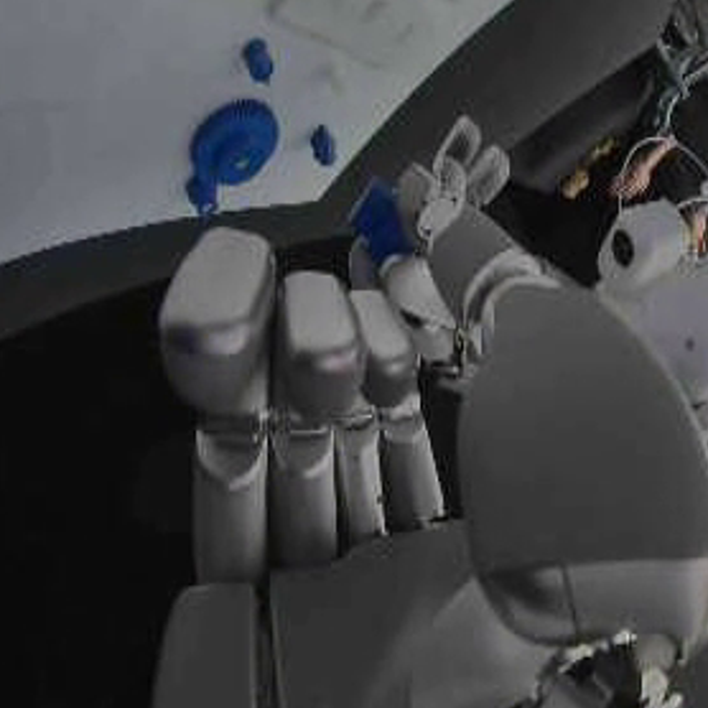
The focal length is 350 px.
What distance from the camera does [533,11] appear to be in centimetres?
21.7

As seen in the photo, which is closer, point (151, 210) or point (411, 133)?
point (151, 210)

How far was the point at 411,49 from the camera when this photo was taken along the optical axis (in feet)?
0.690

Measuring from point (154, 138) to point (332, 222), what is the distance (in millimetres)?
326

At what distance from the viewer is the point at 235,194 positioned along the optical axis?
0.925 ft

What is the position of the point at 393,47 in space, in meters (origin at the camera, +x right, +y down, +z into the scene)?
(0.018, -0.168, 0.199)

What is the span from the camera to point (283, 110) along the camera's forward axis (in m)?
0.219

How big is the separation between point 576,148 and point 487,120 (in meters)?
1.030

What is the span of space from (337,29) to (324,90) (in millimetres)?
56

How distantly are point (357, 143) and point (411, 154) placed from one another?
126mm

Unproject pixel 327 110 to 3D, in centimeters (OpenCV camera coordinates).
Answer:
(-2.7, -15.0, 24.4)

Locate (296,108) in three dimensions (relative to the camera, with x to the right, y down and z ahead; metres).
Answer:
(-0.047, -0.138, 0.224)

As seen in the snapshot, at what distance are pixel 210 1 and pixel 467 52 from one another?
23.3cm

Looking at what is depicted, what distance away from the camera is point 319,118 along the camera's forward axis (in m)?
0.247

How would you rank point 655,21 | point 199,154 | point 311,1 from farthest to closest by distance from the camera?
point 655,21 → point 199,154 → point 311,1

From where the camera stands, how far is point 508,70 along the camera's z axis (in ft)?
1.002

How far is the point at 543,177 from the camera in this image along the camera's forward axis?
4.159ft

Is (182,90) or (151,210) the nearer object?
(182,90)

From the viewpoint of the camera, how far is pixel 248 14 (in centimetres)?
13.8

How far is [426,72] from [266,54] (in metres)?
0.158

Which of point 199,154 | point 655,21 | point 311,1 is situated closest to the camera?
point 311,1

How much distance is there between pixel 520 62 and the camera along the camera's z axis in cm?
29.8
